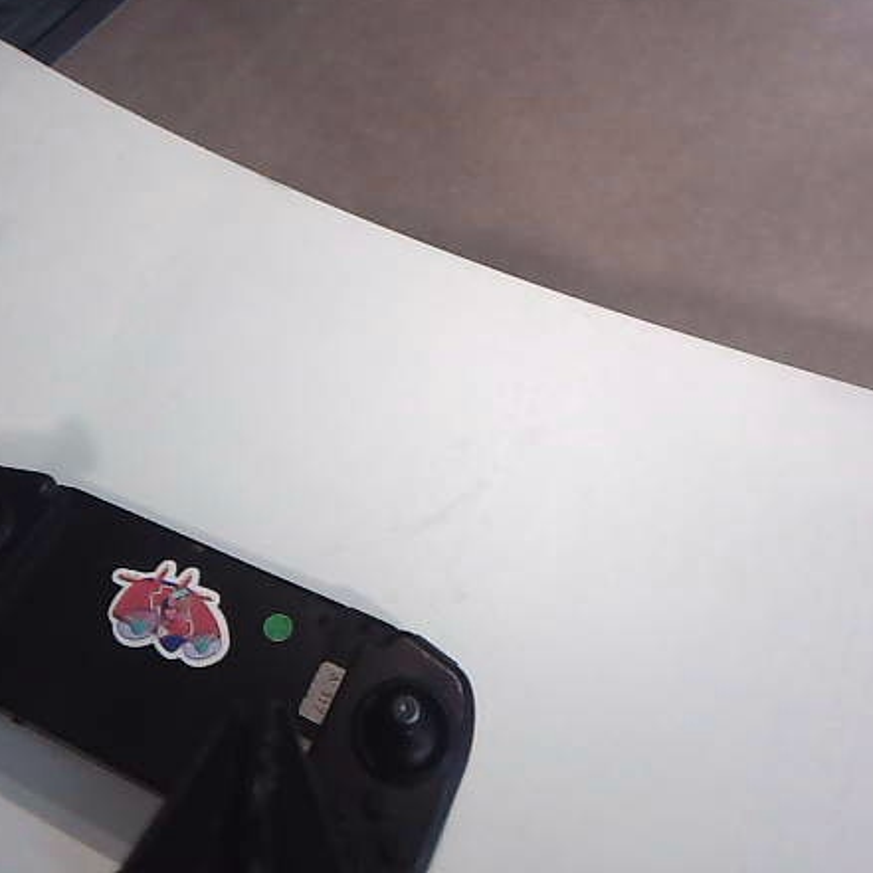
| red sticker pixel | x=171, y=610 |
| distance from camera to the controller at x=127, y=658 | 305 mm |
